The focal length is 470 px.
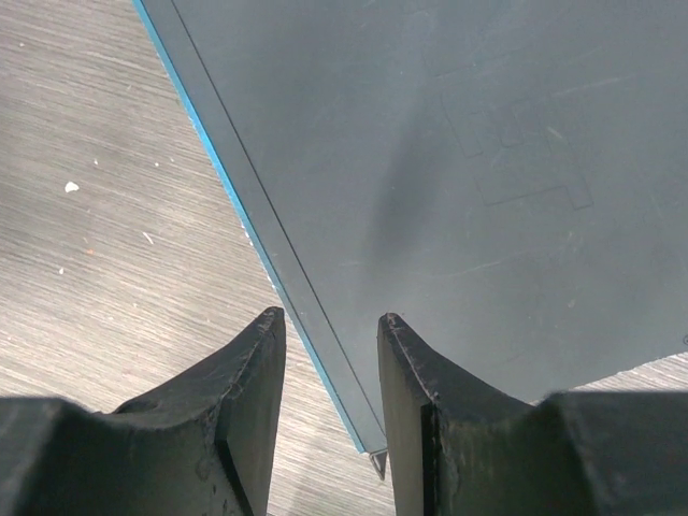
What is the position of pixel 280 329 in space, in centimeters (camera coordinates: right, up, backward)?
(-1.8, -2.0, -13.2)

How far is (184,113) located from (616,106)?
0.244 meters

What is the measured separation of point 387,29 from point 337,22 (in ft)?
0.084

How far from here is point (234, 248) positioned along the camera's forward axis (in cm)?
31.1

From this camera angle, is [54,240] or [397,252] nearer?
[397,252]

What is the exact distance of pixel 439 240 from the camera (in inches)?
9.67

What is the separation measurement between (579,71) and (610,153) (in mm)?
41

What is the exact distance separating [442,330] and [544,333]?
2.10 inches

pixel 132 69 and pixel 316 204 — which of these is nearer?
pixel 316 204

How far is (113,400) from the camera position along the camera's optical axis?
1.153ft

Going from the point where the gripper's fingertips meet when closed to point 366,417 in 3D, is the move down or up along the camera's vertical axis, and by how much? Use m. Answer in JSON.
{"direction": "down", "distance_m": 0.075}

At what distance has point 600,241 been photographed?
0.232m

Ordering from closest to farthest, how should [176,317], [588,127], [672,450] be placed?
[672,450] → [588,127] → [176,317]

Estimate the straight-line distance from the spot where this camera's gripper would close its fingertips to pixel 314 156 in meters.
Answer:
0.123

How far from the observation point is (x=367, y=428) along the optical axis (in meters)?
0.275

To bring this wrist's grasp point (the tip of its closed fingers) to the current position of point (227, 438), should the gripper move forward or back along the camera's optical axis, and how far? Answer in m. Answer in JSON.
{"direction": "back", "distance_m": 0.077}

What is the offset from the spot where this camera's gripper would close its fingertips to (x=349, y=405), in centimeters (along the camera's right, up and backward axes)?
(0.8, -6.8, -12.5)

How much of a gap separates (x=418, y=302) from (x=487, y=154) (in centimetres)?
8.5

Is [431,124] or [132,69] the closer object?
[431,124]

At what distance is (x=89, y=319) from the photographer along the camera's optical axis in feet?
1.113

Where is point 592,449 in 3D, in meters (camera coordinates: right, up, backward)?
(0.017, -0.013, -0.031)

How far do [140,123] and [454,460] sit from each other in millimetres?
309

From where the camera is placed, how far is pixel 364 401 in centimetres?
27.2

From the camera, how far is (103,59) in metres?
0.297

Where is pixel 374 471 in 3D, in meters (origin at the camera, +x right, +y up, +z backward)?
(0.022, -0.152, -0.329)

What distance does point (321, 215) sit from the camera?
25.3 centimetres

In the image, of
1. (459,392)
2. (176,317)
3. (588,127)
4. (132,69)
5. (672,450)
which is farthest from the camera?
(176,317)
